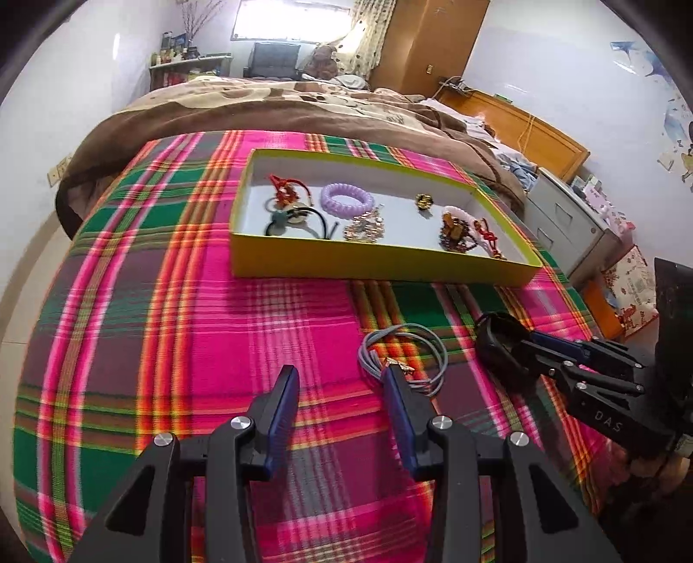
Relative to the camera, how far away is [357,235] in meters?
0.206

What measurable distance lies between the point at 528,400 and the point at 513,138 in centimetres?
181.6

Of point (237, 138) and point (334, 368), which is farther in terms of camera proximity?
point (237, 138)

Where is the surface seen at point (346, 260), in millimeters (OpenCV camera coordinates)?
(2, -26, 162)

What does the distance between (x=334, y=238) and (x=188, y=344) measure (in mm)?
130

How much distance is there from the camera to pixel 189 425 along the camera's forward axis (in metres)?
0.099

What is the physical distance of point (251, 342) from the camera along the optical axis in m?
0.134

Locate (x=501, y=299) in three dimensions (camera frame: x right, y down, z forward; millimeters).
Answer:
(144, -3, 212)

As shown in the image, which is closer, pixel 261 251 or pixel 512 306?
pixel 261 251

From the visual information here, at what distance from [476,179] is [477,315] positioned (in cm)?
40.0

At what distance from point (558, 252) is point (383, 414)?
3.636 feet

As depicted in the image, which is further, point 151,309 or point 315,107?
point 315,107

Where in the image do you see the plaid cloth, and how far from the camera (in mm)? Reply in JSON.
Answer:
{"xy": [173, 303], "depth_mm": 135}

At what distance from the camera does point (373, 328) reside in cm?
16.0

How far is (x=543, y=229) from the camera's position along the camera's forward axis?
84.8 centimetres

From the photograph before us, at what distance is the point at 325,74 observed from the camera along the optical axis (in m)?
1.846

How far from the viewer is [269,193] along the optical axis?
0.743 ft

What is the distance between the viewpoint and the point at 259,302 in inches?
5.97
